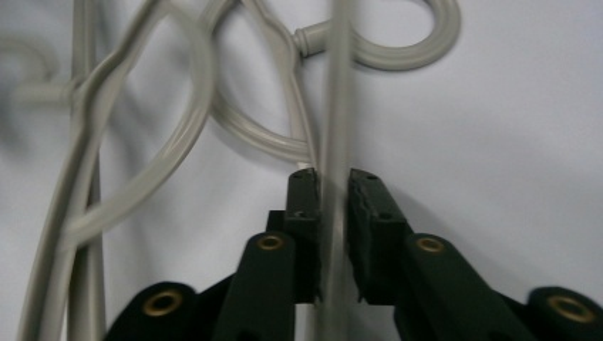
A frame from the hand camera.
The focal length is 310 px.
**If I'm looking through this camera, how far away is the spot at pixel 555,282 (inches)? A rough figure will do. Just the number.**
4

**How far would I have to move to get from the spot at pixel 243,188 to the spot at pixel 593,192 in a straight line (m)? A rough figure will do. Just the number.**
0.13

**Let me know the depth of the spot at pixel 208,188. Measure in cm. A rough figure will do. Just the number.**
14

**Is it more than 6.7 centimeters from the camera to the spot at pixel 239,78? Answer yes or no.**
yes

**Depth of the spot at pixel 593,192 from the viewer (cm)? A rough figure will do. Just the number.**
11

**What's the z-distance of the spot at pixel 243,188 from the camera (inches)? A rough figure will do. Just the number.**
5

